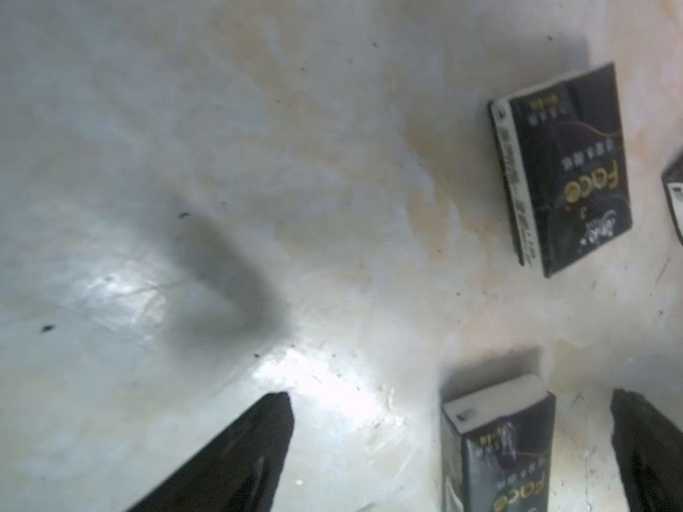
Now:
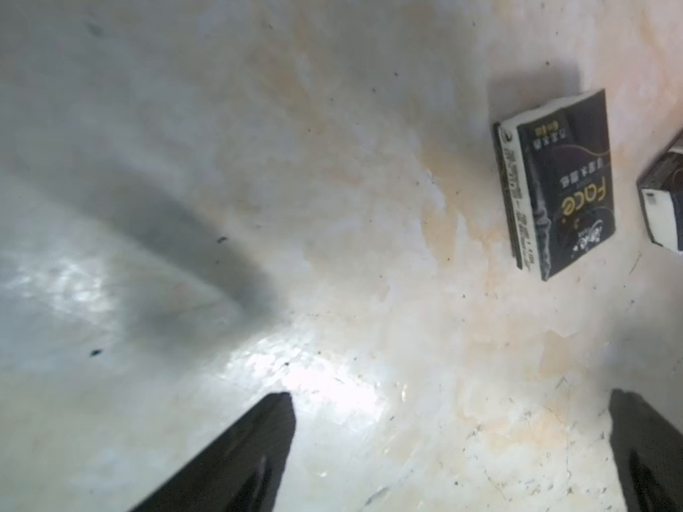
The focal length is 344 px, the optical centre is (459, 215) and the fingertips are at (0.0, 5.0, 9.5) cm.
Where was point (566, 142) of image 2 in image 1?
[567, 118]
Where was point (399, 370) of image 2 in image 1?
[385, 372]
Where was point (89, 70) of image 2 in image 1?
[44, 31]
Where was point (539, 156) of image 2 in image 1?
[536, 134]
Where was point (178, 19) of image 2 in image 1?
out of view
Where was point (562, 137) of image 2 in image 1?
[563, 113]
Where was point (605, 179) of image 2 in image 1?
[617, 164]
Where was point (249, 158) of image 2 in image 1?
[212, 129]
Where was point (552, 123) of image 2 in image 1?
[550, 97]
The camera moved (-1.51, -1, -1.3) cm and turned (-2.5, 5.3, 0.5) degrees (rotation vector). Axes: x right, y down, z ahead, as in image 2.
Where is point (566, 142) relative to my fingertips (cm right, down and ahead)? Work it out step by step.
Same point in image 1: (567, 118)
Lens distortion: small
Corrected for the turn = (567, 118) rotated by (2.5, -5.3, -0.5) degrees = (533, 103)
Shift in y = 103 − 142 = -39 px
Pixels from centre = 103 − 215 = -112 px
Depth = (focal length × move down − pixels from centre × move ahead) ÷ shift = (344 × (-1) − (-112) × (-1.3)) ÷ (-39) = (-344 − 145.6) ÷ (-39) = -489.6 ÷ (-39) = 12.6 cm
Right of the camera ≈ 3.9 cm
Down from the camera ≈ -2.5 cm
Offset = (right, down, depth) − fingertips = (3.9, -2.5, 12.6) − (0.0, 5.0, 9.5) = (3.9, -7.5, 3.1) cm
Between the fingers? no
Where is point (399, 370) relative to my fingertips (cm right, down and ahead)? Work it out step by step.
Same point in image 1: (385, 372)
Lens distortion: small
Corrected for the turn = (385, 372) rotated by (2.5, -5.3, -0.5) degrees = (354, 359)
Shift in x = 354 − 399 = -45 px
Pixels from centre = 354 − 459 = -105 px
Depth = (focal length × move right − pixels from centre × move ahead) ÷ shift = (344 × (-1.51) − (-105) × (-1.3)) ÷ (-45) = (-519.44 − 136.5) ÷ (-45) = -655.94 ÷ (-45) = 14.6 cm
Right of the camera ≈ -2.5 cm
Down from the camera ≈ 6.2 cm
Offset = (right, down, depth) − fingertips = (-2.5, 6.2, 14.6) − (0.0, 5.0, 9.5) = (-2.5, 1.2, 5.1) cm
Between the fingers? no
